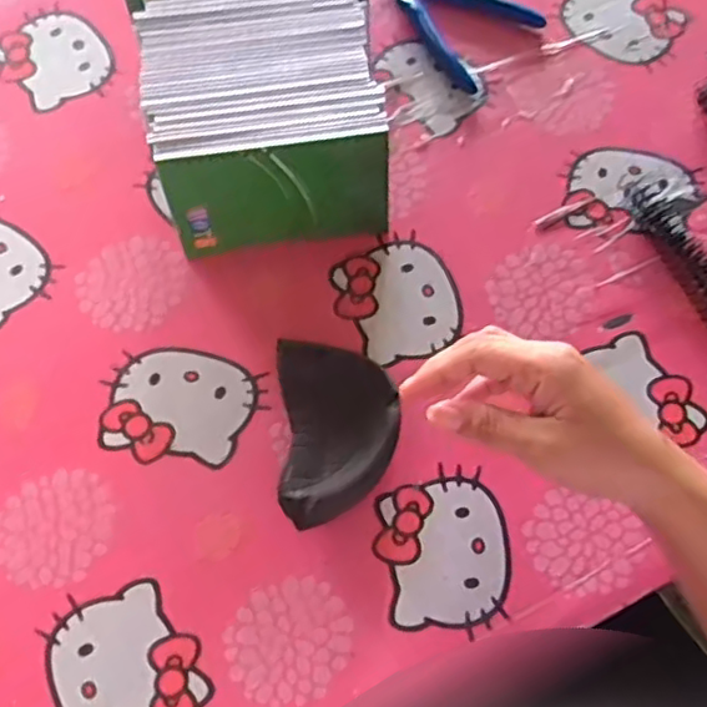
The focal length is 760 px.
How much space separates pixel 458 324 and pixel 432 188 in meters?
0.099

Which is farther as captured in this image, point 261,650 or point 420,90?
point 420,90

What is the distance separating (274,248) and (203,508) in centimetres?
16.5

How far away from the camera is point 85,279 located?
18.71 inches

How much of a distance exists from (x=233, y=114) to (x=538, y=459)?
254 mm

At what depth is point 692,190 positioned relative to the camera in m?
0.495

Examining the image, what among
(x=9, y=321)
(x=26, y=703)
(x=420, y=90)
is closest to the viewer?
(x=26, y=703)

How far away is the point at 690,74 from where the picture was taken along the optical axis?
52.6 centimetres

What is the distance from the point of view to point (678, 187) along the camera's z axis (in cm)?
49.3

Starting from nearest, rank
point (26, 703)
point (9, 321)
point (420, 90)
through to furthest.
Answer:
point (26, 703) → point (9, 321) → point (420, 90)

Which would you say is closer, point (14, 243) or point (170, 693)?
point (170, 693)

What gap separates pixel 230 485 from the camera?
0.431 meters

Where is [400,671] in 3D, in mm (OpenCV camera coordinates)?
(25, 169, 401)

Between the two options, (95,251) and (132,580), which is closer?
(132,580)

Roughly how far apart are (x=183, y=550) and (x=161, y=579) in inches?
0.74

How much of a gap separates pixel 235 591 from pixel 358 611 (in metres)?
0.068

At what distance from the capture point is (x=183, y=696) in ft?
1.293

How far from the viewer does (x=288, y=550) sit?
416 millimetres

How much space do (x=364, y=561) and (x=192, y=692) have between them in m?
0.112

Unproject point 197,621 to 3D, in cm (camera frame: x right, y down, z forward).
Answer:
(-8.4, 14.4, 40.7)

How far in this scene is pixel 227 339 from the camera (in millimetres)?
460

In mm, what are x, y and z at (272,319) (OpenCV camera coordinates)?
(-49, -21, 463)

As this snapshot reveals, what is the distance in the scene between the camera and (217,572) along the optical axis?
1.359 ft
